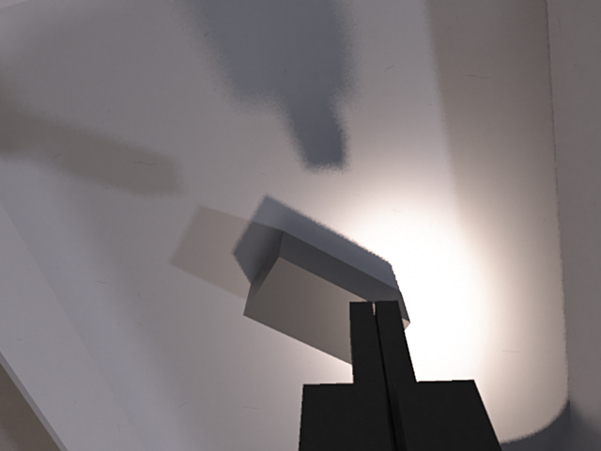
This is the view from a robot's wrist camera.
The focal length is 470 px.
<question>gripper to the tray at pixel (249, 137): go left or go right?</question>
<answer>To reach the tray at pixel (249, 137), the hand has to go left.</answer>
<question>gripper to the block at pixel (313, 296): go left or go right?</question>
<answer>To reach the block at pixel (313, 296), the hand has to go left.</answer>
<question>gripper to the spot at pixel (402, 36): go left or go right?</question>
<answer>To reach the spot at pixel (402, 36), the hand has to go right.</answer>
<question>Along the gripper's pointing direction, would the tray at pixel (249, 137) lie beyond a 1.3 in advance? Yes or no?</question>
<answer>yes</answer>
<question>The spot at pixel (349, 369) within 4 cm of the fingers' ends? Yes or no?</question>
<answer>no</answer>
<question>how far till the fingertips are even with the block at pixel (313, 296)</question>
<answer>Only counting the approach direction, the block at pixel (313, 296) is forward of the fingertip plane by 2.8 cm.</answer>
